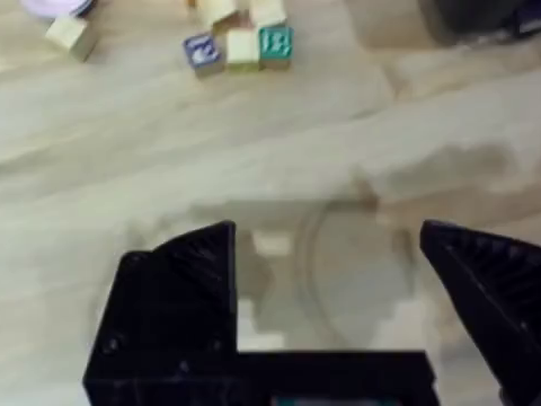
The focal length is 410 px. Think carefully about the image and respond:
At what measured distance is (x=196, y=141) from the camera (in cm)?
40.2

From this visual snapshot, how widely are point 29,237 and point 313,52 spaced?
33.5 centimetres

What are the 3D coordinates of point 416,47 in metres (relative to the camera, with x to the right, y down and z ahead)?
(0.145, -0.155, 0.426)

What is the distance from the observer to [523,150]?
415 mm

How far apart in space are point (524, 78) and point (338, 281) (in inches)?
10.69

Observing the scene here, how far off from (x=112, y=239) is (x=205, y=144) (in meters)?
0.129

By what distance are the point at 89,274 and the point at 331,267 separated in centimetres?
23.0

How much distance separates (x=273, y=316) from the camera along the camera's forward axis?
38.2 cm

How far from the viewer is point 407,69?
1.385 feet

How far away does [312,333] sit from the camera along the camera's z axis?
0.381m

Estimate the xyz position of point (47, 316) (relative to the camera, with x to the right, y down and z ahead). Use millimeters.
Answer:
(-211, 107, 372)

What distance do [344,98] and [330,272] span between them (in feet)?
0.560

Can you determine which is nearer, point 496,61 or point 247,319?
point 247,319

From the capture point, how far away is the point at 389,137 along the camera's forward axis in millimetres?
411

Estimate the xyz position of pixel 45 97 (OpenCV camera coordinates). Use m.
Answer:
(-0.229, -0.107, 0.402)

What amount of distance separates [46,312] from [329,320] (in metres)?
0.266

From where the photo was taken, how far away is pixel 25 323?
0.370m

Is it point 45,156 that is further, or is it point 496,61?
point 496,61

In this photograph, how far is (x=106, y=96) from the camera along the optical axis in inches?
15.93

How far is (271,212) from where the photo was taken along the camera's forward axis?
395mm
